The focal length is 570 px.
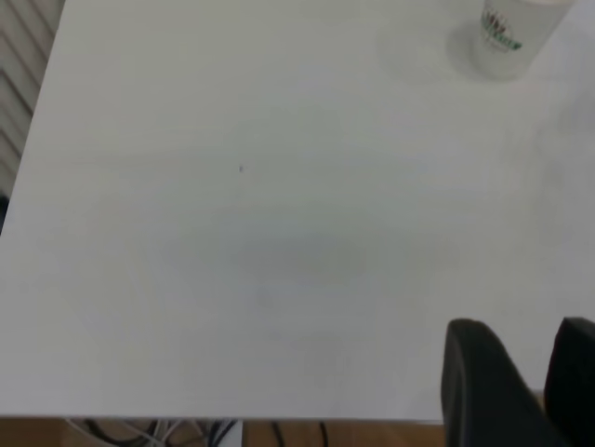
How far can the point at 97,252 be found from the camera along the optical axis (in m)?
0.524

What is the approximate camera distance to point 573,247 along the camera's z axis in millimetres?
518

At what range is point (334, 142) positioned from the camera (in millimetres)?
574

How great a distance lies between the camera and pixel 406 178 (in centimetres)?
55.4

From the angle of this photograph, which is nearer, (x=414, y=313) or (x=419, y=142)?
(x=414, y=313)

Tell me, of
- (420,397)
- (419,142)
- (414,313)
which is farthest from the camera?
(419,142)

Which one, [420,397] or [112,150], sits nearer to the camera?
[420,397]

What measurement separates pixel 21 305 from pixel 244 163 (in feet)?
0.779

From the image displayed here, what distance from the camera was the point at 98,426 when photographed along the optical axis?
4.361ft

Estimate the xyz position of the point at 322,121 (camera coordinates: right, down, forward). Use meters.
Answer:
(0.019, -0.112, 0.586)

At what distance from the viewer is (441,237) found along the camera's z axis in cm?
52.5

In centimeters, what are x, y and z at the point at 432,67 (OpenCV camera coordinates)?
(13.8, -17.5, 61.4)

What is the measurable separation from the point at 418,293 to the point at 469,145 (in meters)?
0.169

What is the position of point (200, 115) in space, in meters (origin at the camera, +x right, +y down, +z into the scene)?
(-0.107, -0.119, 0.592)

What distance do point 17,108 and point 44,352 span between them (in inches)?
18.13

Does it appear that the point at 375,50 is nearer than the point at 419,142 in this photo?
No

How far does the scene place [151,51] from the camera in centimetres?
63.0

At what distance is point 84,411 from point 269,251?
20.0cm

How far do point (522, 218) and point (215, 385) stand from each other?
1.031ft

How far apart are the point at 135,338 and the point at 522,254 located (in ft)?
1.145

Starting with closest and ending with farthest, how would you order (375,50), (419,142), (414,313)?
(414,313) < (419,142) < (375,50)

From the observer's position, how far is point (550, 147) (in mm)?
567

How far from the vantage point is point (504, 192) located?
0.545 m
